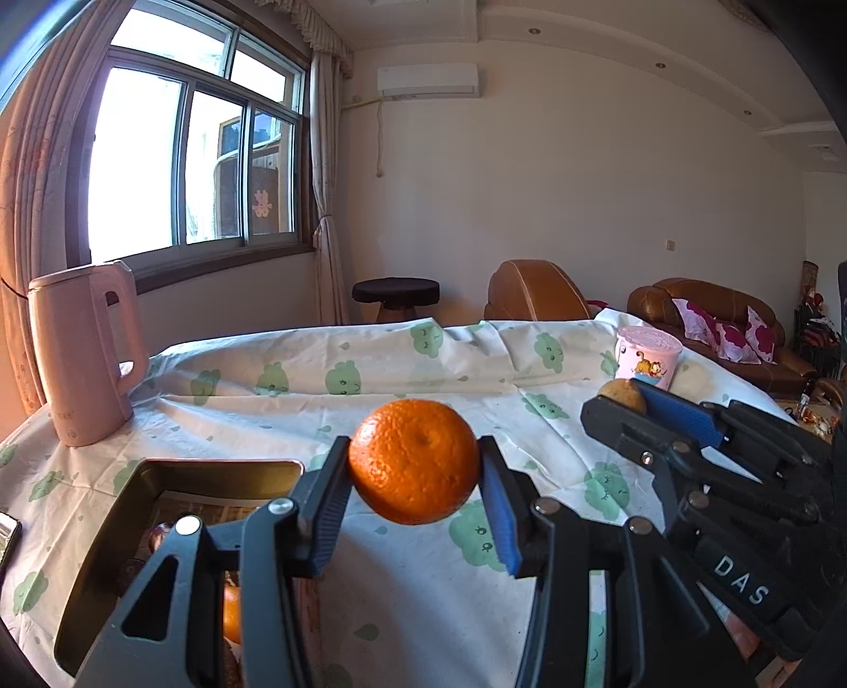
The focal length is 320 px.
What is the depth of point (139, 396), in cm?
33.8
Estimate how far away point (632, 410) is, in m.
0.102
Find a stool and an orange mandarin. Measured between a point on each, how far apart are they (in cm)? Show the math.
Stool: pixel (396, 294), depth ≈ 202.3 cm
Orange mandarin: pixel (413, 461), depth ≈ 9.5 cm
Difference in the image plane ≈ 47.3 cm
Depth difference = 202.3 − 9.5 = 192.8 cm
Straight-line distance = √(difference in the image plane² + depth difference²) = √(47.3² + 192.8²) = 198.5 cm
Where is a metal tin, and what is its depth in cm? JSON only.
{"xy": [212, 469], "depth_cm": 20.0}
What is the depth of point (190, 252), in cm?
115.0
